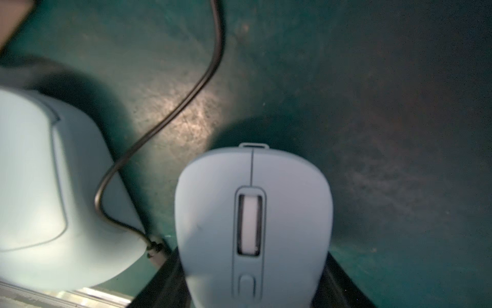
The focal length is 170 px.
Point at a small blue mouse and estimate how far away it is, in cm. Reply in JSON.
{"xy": [252, 213], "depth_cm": 6.2}
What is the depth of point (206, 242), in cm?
6.4
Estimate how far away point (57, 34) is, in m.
0.065
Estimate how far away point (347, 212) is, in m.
0.087
